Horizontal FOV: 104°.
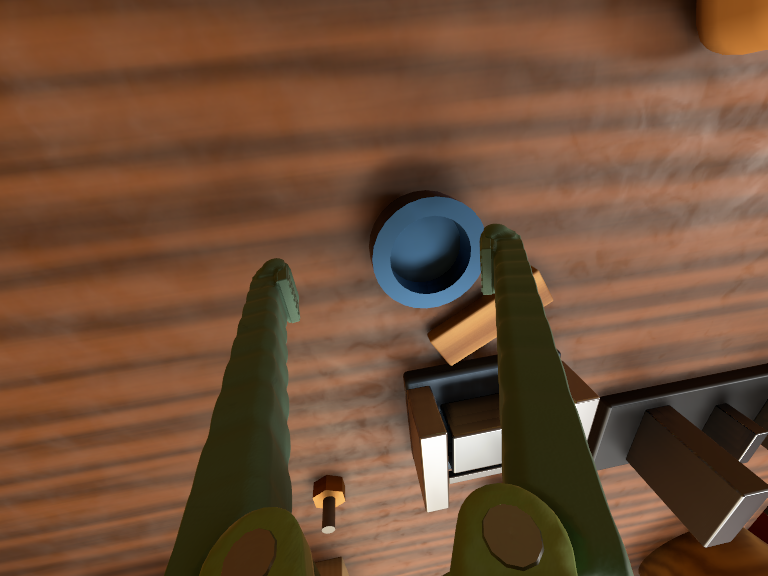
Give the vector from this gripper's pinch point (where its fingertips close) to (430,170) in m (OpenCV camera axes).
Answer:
(0.041, -0.091, 0.042)

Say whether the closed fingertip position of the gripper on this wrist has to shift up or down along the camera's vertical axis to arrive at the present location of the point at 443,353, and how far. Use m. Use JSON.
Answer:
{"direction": "down", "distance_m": 0.093}

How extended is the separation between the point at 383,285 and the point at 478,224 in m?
0.10

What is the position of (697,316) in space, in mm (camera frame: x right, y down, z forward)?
(422, 38, 406)

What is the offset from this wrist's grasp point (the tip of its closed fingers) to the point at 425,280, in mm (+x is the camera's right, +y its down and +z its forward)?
(42, 9, 83)

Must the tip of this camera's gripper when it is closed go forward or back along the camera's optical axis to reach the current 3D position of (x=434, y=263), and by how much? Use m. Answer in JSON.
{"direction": "forward", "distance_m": 0.076}

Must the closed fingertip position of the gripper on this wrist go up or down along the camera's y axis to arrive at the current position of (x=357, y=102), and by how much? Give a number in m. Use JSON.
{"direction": "up", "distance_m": 0.134}

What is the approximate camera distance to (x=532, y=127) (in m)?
0.27

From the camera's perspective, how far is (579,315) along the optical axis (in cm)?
37.7

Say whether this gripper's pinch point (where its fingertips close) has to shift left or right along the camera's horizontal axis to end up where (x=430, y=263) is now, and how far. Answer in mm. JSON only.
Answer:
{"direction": "right", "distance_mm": 46}

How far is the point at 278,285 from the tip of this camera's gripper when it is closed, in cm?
8.1

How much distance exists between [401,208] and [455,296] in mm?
104

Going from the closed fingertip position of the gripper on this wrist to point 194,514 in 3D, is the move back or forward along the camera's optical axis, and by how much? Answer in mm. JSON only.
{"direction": "back", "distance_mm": 168}

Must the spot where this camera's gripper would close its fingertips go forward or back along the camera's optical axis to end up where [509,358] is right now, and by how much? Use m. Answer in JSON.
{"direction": "back", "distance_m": 0.138}

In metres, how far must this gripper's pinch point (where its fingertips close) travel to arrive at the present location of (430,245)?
0.08

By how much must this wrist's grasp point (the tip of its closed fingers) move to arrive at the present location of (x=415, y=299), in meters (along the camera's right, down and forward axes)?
(0.029, 0.028, 0.060)

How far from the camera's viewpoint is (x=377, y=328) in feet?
1.13

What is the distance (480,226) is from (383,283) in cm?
10.1

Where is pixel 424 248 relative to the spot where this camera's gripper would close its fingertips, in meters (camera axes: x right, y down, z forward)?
(0.039, -0.022, 0.067)

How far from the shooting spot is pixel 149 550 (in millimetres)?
472
